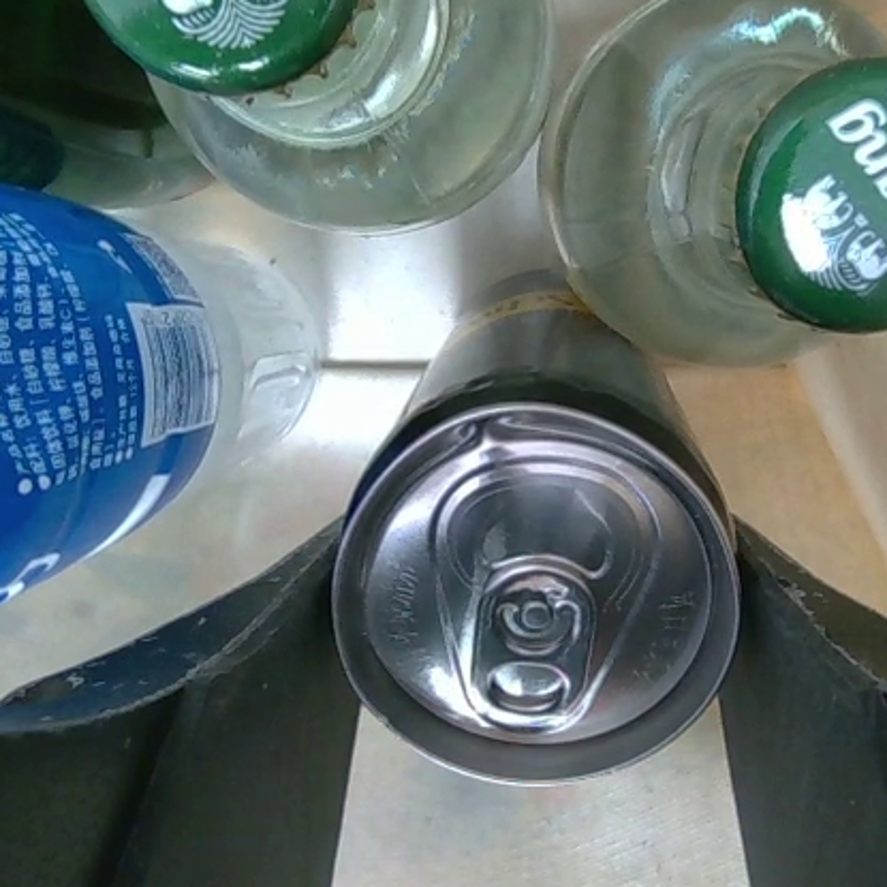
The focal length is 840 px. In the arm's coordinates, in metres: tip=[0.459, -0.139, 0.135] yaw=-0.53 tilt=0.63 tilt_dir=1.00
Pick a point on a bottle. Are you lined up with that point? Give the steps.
Bottle: pixel (766, 184)
Where the gripper would land if lowered vertically: (543, 528)
Offset right in the picture ≈ 0.020 m
Offset up in the picture ≈ 0.058 m
Picture right, in the arm's axes = (cos(yaw), sin(yaw)) = (cos(-0.53), sin(-0.53)) = (0.863, -0.506)
Picture up, in the arm's axes = (-sin(yaw), cos(yaw)) = (0.506, 0.863)
Move = offset right * picture right + offset up * picture up = 0.020 * (0.863, -0.506) + 0.058 * (0.506, 0.863) = (0.047, 0.040) m
Goal = tip + move = (0.459, -0.139) + (0.047, 0.040) = (0.506, -0.099) m
Distance to move = sqrt(0.047^2 + 0.040^2) = 0.062 m
Lined up (within 0.02 m)? 0.062 >= 0.02, so no
